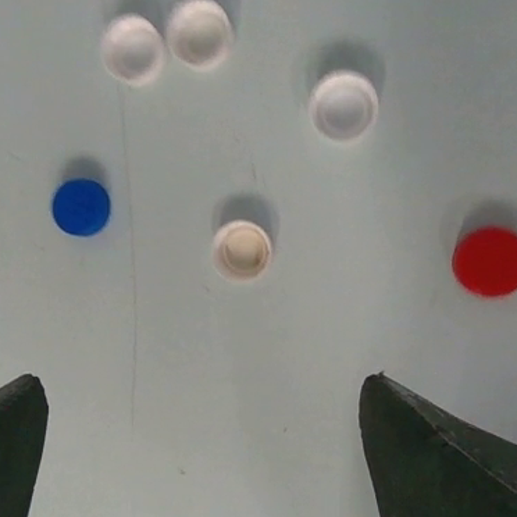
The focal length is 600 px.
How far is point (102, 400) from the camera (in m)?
0.339
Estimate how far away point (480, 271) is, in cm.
26.7
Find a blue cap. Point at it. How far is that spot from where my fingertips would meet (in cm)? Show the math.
Where the fingertips would meet: pixel (200, 389), depth ~ 14.9 cm
Blue cap: pixel (82, 206), depth ~ 31.4 cm
Forward = object depth - fingertip depth = 31.4 - 14.9 = 16.5 cm
Right of the fingertips ~ -6.3 cm
Down from the fingertips ~ -7.6 cm
Total distance = sqrt(forward**2 + right**2 + down**2) = sqrt(16.5**2 + (-6.3)**2 + (-7.6)**2) = 19.2 cm
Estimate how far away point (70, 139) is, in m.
0.320
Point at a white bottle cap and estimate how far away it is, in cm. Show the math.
Location: (200, 35)
Opposite edges: (169, 17), (231, 48)
Span in the image = sqrt((231 - 169)**2 + (48 - 17)**2) = 69 px
True span ~ 3.4 cm
Distance = focal length * true span / span in the image = 600 * 3.4 / 69 = 29.6 cm
